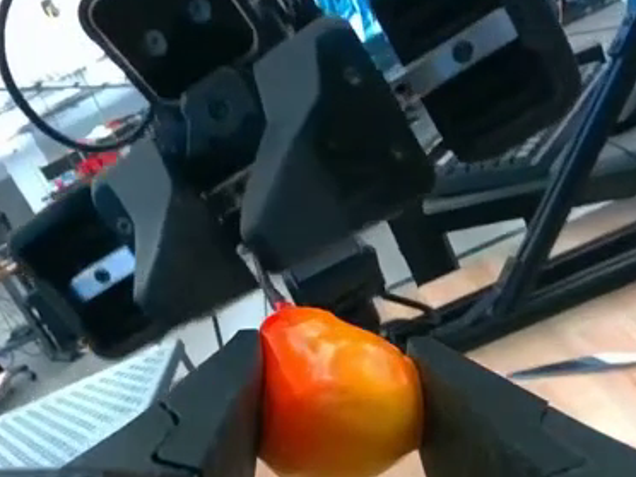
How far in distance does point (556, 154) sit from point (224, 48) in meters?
0.61

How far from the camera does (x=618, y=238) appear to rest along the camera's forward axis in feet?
1.84

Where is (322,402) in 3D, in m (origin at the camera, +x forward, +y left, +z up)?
(0.088, -0.001, -0.026)

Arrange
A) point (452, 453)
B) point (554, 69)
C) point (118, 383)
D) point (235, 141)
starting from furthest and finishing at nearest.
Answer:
1. point (118, 383)
2. point (235, 141)
3. point (554, 69)
4. point (452, 453)

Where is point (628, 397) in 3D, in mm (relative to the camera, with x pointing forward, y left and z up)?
(396, -218, -112)

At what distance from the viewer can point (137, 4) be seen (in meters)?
0.17

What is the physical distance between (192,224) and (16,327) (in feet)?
15.54

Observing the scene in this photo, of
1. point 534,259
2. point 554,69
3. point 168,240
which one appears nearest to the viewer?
point 168,240

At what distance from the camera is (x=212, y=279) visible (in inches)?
5.83

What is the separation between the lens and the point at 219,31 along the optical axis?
184mm

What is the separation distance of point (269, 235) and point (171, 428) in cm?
4.8

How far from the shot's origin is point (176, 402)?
0.241ft

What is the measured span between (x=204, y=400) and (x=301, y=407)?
1.9 centimetres

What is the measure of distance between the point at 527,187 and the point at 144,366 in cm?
48.9

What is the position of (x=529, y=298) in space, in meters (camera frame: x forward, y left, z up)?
(0.529, -0.197, -0.057)

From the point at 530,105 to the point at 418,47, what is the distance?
3.8cm

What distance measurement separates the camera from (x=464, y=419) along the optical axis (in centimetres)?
7.8

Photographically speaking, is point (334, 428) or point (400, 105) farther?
point (400, 105)

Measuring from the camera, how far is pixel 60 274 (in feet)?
0.63

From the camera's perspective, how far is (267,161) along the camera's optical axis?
0.12 m

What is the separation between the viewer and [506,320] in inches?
20.65

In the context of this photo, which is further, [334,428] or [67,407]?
[67,407]
